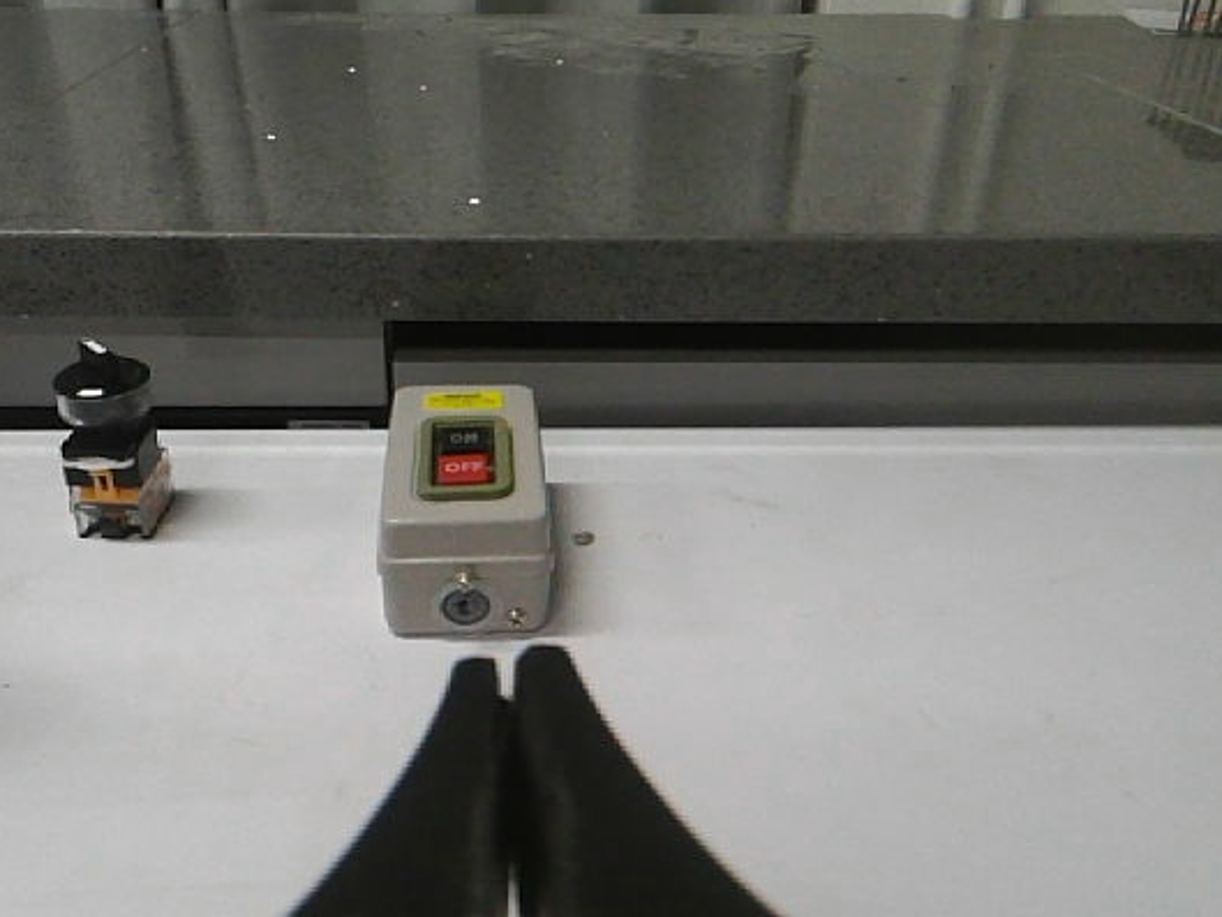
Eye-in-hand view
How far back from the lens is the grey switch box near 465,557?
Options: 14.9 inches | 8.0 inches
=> 14.9 inches
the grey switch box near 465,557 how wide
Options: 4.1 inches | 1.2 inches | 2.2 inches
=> 2.2 inches
